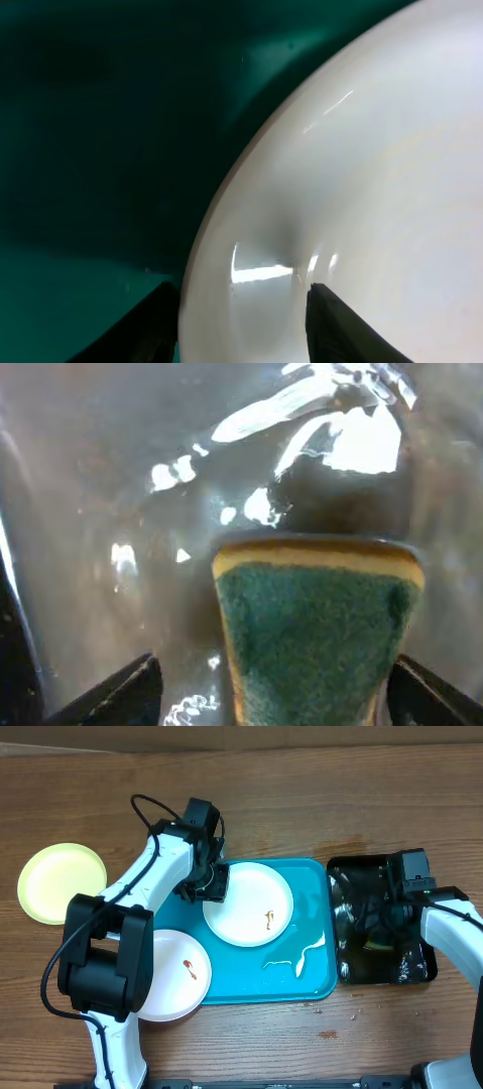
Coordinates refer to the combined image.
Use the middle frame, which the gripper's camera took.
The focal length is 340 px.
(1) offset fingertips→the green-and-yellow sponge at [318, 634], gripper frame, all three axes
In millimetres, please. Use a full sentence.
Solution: Using the gripper's own axes, the move from the fingertips to the green-and-yellow sponge at [318, 634] is 12 mm to the right, 15 mm up and 2 mm back.
